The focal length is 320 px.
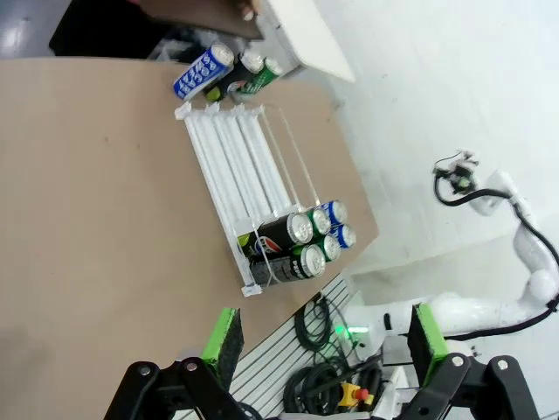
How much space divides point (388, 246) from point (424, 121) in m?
0.848

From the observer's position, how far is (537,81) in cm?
124.0

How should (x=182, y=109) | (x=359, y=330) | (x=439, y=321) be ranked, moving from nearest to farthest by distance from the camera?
(x=182, y=109), (x=439, y=321), (x=359, y=330)

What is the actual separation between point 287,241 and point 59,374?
1.297 ft

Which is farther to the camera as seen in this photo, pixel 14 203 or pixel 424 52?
pixel 424 52

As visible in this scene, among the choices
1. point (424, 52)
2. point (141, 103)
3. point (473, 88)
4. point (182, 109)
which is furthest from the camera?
point (424, 52)

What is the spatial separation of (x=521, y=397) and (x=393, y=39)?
210.9cm

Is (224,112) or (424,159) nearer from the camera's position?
(224,112)

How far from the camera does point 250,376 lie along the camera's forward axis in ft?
2.301

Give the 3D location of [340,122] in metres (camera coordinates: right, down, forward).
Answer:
(0.419, -0.614, 2.052)

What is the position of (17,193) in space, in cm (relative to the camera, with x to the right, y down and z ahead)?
(-34.7, -2.5, 31.7)

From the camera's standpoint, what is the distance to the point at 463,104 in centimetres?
154.9

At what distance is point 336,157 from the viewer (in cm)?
102.7

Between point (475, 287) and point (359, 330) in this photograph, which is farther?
point (475, 287)

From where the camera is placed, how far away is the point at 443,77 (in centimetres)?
158.4

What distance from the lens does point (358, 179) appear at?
3.669 feet

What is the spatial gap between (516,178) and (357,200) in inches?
45.24

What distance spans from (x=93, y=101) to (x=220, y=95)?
279mm

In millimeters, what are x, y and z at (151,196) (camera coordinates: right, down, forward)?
(-205, -27, 485)

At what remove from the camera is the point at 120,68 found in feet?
1.615

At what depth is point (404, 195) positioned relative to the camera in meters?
1.890

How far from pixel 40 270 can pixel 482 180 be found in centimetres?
194.7

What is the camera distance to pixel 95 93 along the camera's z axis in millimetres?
443
